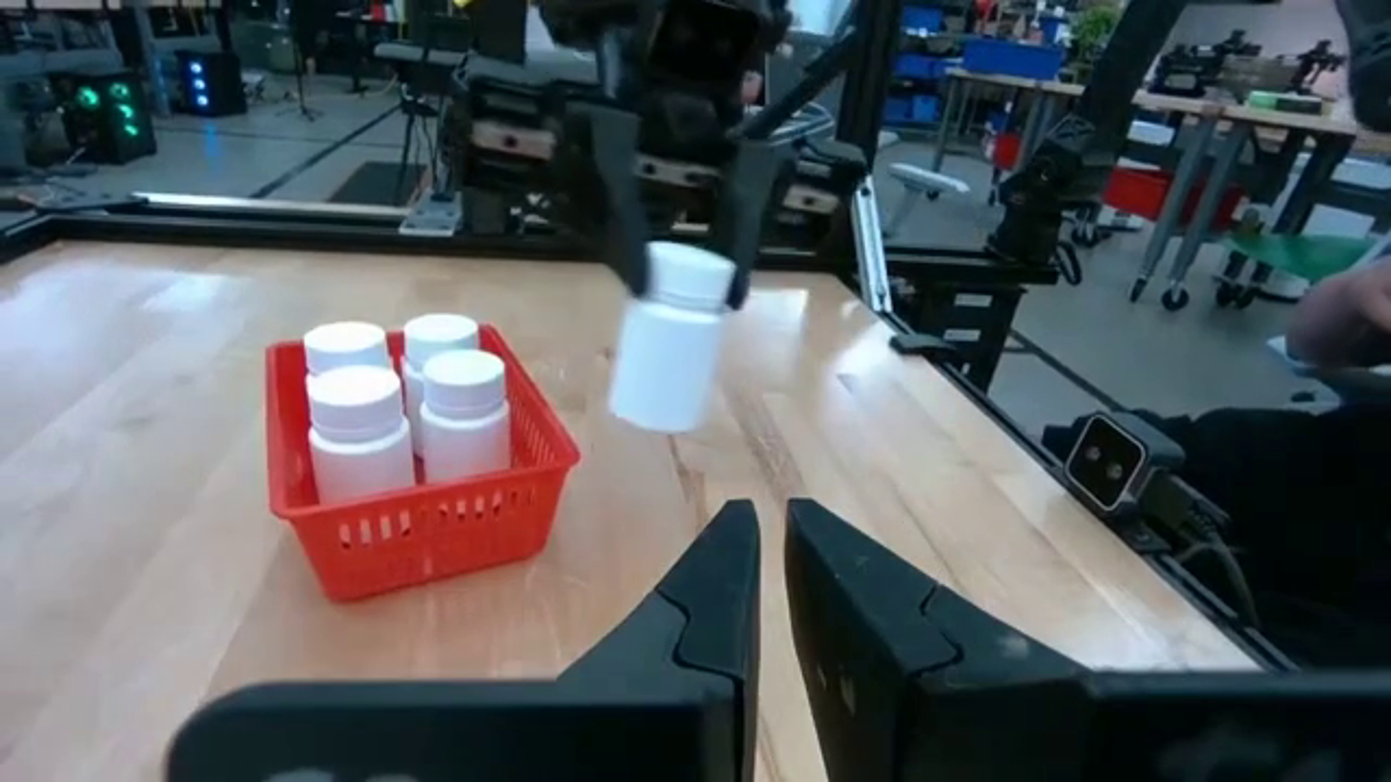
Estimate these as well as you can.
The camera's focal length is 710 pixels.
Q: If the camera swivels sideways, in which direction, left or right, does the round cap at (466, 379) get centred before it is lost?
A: left
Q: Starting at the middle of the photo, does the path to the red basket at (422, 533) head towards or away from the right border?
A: away from
